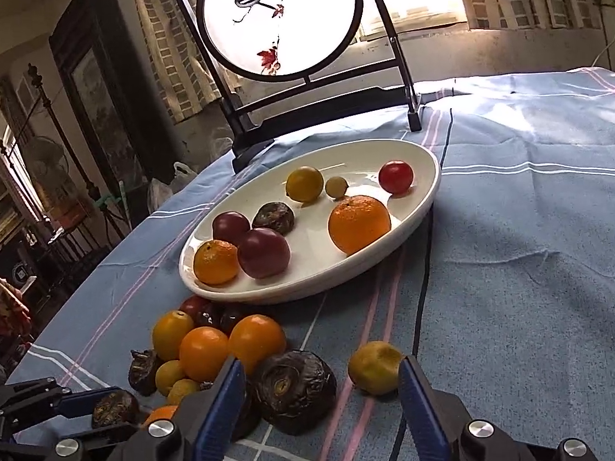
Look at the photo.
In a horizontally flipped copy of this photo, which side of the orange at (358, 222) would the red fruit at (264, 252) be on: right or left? Right.
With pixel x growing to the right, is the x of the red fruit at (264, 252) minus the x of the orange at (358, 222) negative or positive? Negative.
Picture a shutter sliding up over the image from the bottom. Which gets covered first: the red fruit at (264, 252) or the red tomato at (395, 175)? The red fruit.
